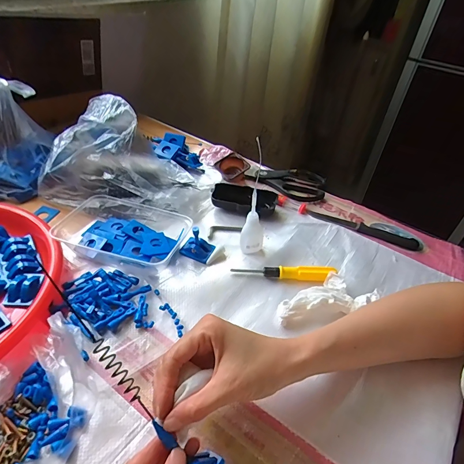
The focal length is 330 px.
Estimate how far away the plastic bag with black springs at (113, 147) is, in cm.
53.2
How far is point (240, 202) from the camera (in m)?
0.54
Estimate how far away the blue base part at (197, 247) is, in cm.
46.5
